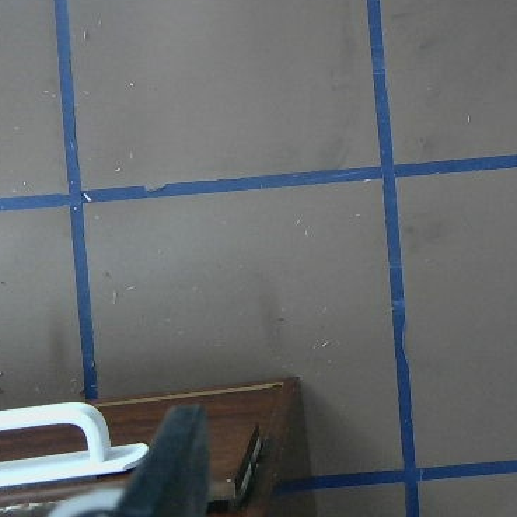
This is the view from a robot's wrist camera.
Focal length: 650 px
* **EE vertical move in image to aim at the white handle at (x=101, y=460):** down
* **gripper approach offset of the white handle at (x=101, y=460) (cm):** 20.4
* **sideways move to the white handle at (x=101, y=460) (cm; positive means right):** -16.0
